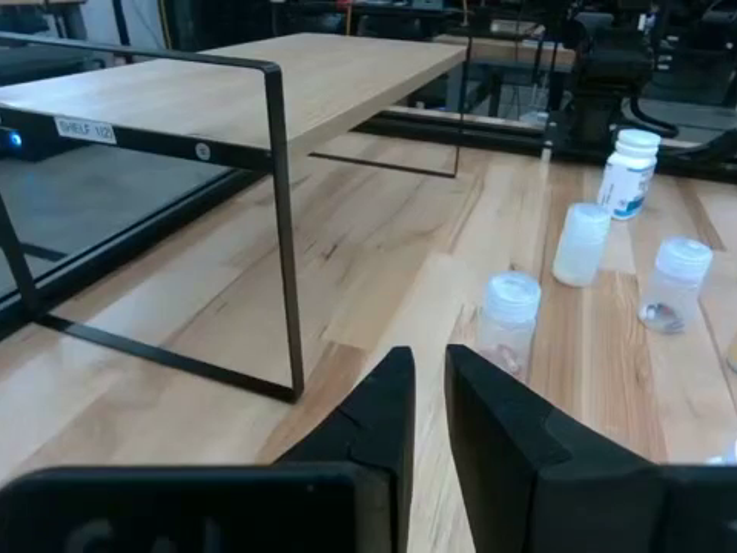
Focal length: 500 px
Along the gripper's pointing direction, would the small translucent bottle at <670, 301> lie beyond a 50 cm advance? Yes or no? no
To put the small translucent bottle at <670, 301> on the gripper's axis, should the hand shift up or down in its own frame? down
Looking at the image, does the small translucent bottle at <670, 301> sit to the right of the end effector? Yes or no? yes
